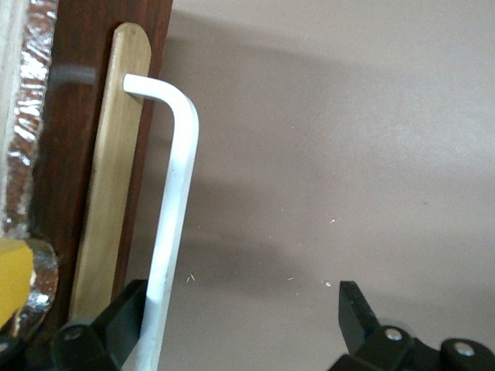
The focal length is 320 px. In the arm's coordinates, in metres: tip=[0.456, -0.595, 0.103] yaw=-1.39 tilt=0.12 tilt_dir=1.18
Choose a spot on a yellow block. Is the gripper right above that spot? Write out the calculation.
Yellow block: at (15, 252)
Spot straight below the gripper: (267, 245)
Gap right in the image ~ -0.067 m
Gap up in the image ~ 0.039 m (as if seen from straight overhead; perspective puts the point's pixel below the landing spot)
Image right, in the arm's axes = (cos(yaw), sin(yaw)) = (cos(-1.39), sin(-1.39)) = (0.180, -0.984)
Image up, in the arm's axes = (-sin(yaw), cos(yaw)) = (0.984, 0.180)
Move = gap right * image right + gap up * image up = -0.067 * (0.180, -0.984) + 0.039 * (0.984, 0.180) = (0.026, 0.073) m
Target = tip + move = (0.456, -0.595) + (0.026, 0.073) = (0.482, -0.522) m
Length of the move = sqrt(0.026**2 + 0.073**2) = 0.077 m
Lined up (within 0.02 m)? 0.077 >= 0.02, so no
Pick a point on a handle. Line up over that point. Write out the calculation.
Handle: at (144, 87)
Spot straight below the gripper: (267, 245)
Gap right in the image ~ -0.038 m
Gap up in the image ~ 0.103 m
Image right, in the arm's axes = (cos(yaw), sin(yaw)) = (cos(-1.39), sin(-1.39)) = (0.180, -0.984)
Image up, in the arm's axes = (-sin(yaw), cos(yaw)) = (0.984, 0.180)
Move = gap right * image right + gap up * image up = -0.038 * (0.180, -0.984) + 0.103 * (0.984, 0.180) = (0.095, 0.056) m
Target = tip + move = (0.456, -0.595) + (0.095, 0.056) = (0.551, -0.539) m
Length of the move = sqrt(0.095**2 + 0.056**2) = 0.110 m
Lined up to begin with (within 0.02 m)? 0.110 >= 0.02, so no
